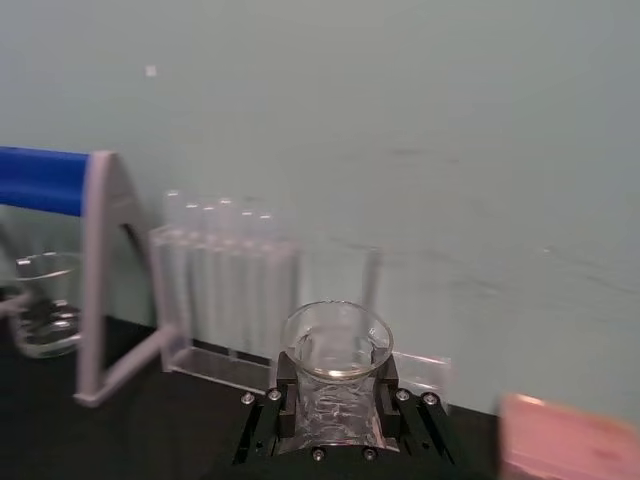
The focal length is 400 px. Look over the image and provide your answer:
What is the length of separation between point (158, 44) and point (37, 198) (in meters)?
0.221

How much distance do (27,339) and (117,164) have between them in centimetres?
27.1

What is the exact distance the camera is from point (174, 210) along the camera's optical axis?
434 millimetres

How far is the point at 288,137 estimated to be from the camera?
0.423 meters

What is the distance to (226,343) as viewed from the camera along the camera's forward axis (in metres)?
0.542

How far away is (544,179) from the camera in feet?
1.157

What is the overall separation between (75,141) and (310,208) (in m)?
0.345

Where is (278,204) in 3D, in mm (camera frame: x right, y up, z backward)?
(-45, 41, -453)

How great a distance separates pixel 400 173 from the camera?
395 millimetres

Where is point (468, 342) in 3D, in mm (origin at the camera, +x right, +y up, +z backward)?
(164, -111, -426)

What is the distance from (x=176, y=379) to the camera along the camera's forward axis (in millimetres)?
477

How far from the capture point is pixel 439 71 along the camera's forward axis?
1.162ft

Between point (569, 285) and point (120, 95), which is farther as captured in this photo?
point (120, 95)

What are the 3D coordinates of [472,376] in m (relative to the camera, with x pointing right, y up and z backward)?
(0.173, -0.152, -0.437)

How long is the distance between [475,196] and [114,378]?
0.446 metres

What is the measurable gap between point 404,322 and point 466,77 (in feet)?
0.851

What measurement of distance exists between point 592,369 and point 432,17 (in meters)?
0.372

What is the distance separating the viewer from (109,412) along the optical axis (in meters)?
0.422

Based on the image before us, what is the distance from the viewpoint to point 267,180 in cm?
44.8

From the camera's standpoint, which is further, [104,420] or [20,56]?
[20,56]

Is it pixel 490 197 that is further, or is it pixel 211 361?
pixel 211 361
